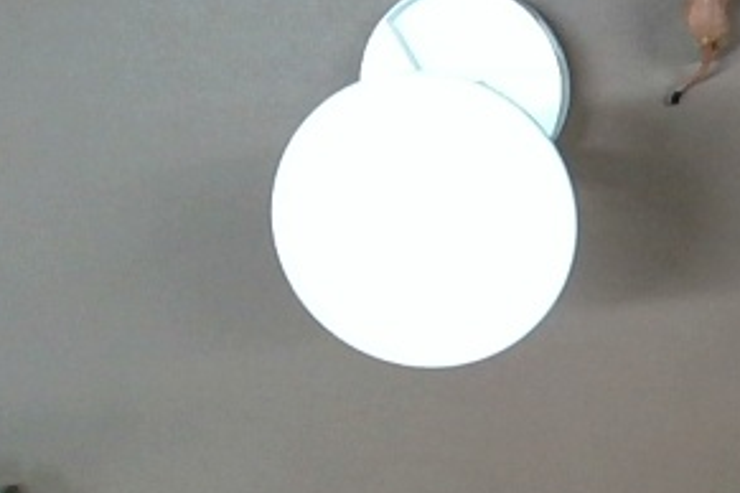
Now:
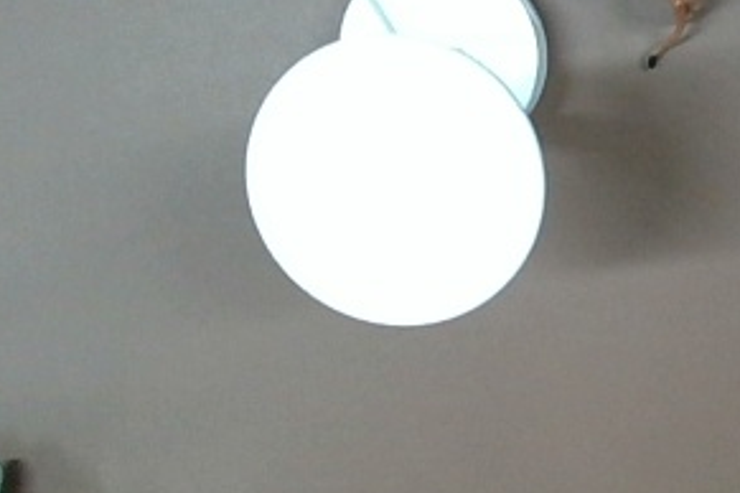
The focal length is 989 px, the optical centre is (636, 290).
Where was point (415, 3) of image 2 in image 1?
[439, 34]
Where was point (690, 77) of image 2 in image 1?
[713, 114]
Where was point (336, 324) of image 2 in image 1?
[351, 357]
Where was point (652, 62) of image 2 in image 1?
[675, 98]
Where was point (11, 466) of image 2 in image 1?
[10, 492]
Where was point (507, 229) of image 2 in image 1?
[537, 272]
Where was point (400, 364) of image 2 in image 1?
[411, 397]
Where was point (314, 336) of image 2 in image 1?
[324, 367]
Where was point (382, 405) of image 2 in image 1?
[392, 438]
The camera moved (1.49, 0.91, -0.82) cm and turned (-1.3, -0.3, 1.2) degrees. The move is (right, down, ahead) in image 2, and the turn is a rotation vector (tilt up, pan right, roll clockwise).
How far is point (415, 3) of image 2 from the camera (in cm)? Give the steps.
Match in image 1: (439, 34)
Lens distortion: small
Corrected for the turn = (439, 34) rotated by (1.3, 0.3, -1.2) degrees = (438, 14)
Parallax in x = 438 − 415 = 23 px
Pixels from centre = 438 − 636 = -198 px
Depth = (focal length × move right − pixels from centre × move ahead) ÷ parallax = (989 × 1.49 − (-198) × (-0.82)) ÷ 23 = (1473.61 − 162.36) ÷ 23 = 1311.25 ÷ 23 = 57.0 cm
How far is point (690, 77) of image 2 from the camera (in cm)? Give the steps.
Match in image 1: (713, 114)
Lens distortion: small
Corrected for the turn = (713, 114) rotated by (1.3, 0.3, -1.2) degrees = (715, 89)
Parallax in x = 715 − 690 = 25 px
Pixels from centre = 715 − 636 = 79 px
Depth = (focal length × move right − pixels from centre × move ahead) ÷ parallax = (989 × 1.49 − 79 × (-0.82)) ÷ 25 = (1473.61 − (-64.78)) ÷ 25 = 1538.39 ÷ 25 = 61.5 cm
